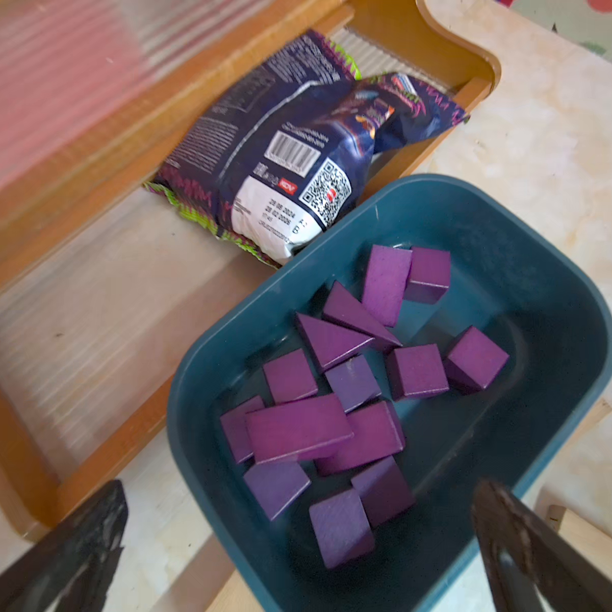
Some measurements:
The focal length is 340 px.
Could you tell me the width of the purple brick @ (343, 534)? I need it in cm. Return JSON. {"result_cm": 3.1}
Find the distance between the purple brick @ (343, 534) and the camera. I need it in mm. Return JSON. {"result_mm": 197}
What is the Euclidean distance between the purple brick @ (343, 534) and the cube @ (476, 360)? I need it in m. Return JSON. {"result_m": 0.130}
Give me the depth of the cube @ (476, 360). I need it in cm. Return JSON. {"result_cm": 22.4}
